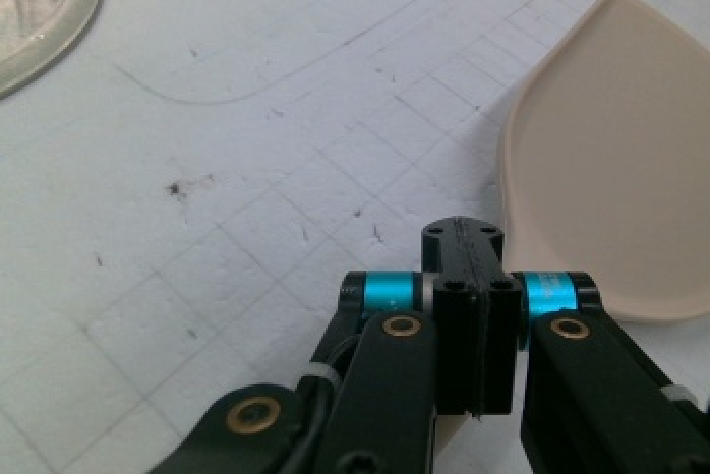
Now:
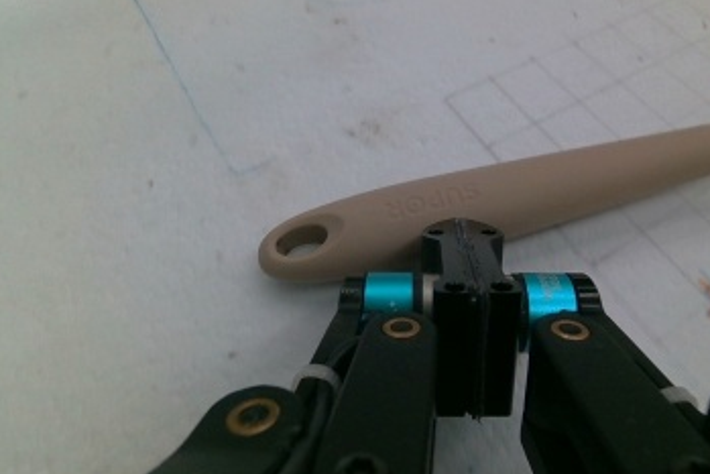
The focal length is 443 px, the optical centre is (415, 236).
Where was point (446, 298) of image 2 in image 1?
on the gripper
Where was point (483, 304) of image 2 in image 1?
on the gripper
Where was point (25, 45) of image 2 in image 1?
out of view
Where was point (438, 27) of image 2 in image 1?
out of view
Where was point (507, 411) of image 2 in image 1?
on the gripper
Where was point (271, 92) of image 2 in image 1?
out of view
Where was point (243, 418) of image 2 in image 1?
on the gripper
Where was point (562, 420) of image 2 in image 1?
on the gripper
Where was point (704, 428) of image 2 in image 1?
on the gripper
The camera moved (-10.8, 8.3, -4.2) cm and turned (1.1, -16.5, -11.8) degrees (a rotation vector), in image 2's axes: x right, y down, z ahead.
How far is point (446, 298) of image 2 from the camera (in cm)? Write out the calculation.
Match in image 1: it moves with the camera, so can't triangulate
Estimated depth ≈ 7.3 cm
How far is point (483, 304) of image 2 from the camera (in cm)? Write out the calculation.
Match in image 1: it moves with the camera, so can't triangulate
Estimated depth ≈ 7.3 cm
